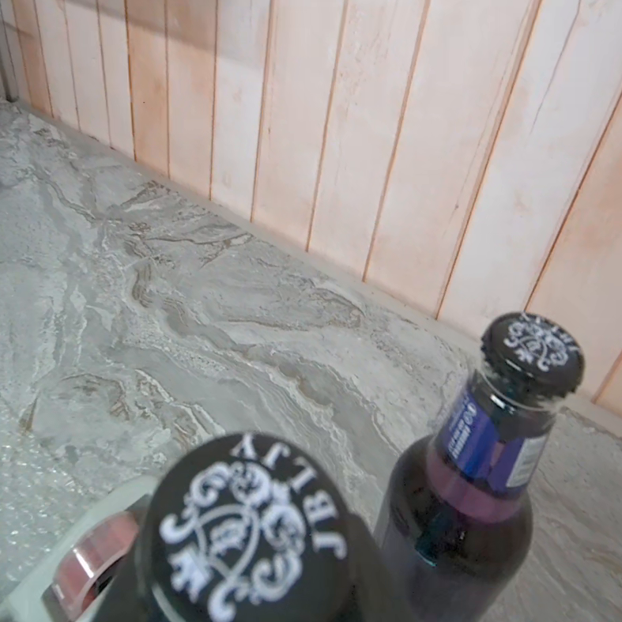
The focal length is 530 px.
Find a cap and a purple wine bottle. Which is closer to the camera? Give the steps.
Cap: pixel (246, 527), depth ≈ 6.6 cm
Purple wine bottle: pixel (456, 514), depth ≈ 18.6 cm
Comparison: 6.6 < 18.6
Answer: cap
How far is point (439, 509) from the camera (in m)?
0.19
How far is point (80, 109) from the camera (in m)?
0.74
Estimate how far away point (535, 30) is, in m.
0.35
